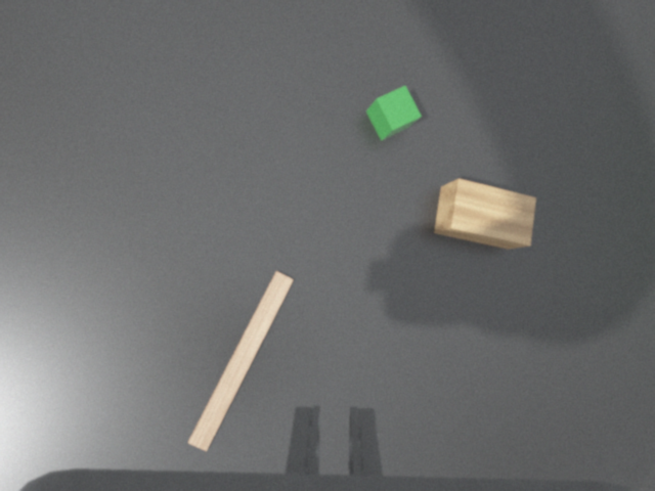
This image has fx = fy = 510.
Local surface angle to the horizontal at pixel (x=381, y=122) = 90 degrees
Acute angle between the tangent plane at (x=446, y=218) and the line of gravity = 0 degrees
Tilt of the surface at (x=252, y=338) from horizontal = 0 degrees
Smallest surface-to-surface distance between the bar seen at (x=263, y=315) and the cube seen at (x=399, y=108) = 11.1 cm
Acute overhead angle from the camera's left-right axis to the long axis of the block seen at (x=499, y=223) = 10 degrees
